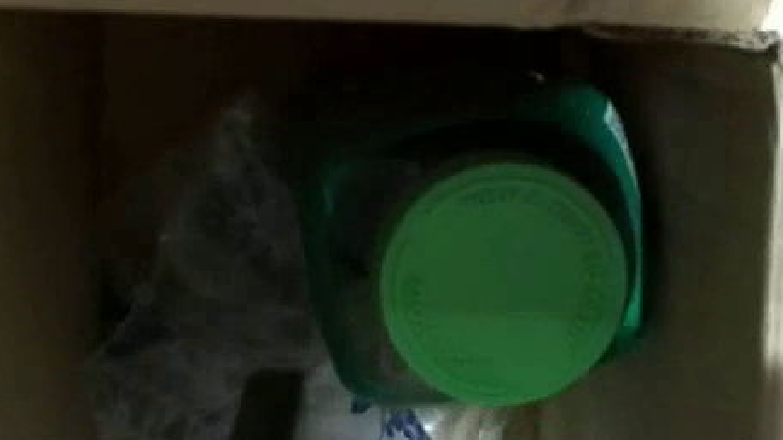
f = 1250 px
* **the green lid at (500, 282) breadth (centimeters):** 5.4
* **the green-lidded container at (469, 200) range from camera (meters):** 0.266
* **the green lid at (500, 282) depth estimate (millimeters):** 270
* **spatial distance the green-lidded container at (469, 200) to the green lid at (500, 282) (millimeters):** 19
